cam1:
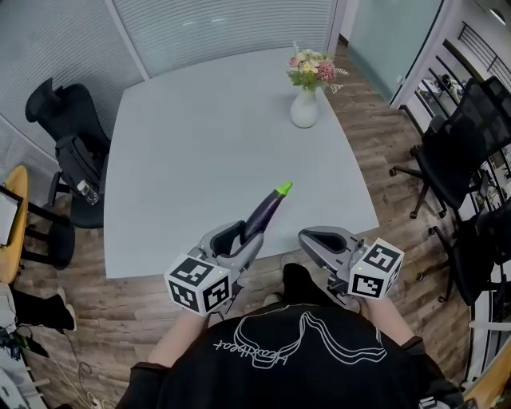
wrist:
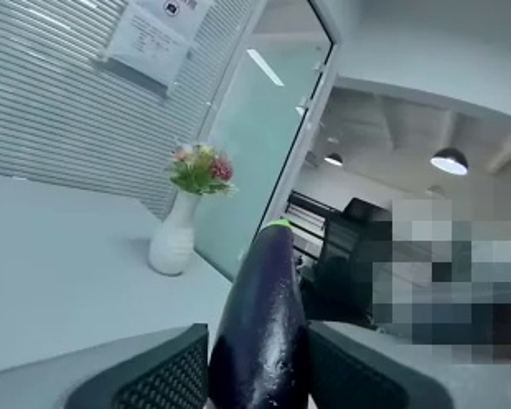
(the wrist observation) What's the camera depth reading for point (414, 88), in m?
1.68
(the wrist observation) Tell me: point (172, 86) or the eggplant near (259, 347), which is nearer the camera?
eggplant near (259, 347)
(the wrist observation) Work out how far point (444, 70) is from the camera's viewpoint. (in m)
1.56
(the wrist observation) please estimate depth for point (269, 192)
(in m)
2.13
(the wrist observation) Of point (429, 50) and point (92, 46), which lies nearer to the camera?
point (92, 46)
